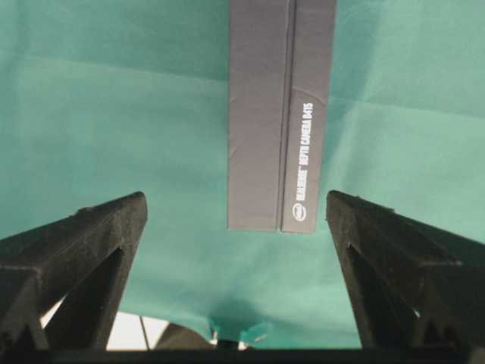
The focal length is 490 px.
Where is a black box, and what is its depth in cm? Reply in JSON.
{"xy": [280, 114], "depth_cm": 27.0}
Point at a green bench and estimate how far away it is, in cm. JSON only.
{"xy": [114, 99], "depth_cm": 36.6}
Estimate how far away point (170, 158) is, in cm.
38.2
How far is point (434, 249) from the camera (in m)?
0.10
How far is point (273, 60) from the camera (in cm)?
25.8
